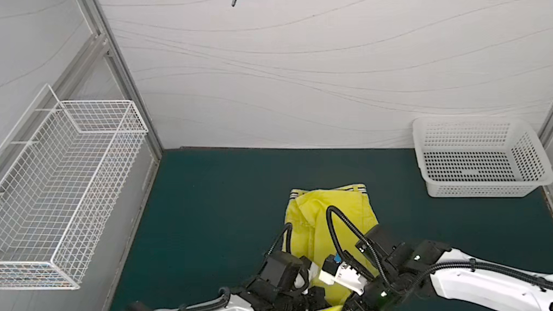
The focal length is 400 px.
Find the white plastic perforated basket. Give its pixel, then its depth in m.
(504, 157), 1.214 m
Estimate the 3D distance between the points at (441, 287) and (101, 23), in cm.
93.4
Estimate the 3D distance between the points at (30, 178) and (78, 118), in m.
0.159
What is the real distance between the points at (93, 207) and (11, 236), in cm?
15.2
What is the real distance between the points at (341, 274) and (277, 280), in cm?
12.1
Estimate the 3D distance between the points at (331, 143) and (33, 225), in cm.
78.7
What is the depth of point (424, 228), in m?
1.119
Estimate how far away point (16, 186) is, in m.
0.667
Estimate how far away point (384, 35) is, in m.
0.983
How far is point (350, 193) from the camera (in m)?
1.068
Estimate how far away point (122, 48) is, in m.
0.994
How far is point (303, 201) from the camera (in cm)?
102.7
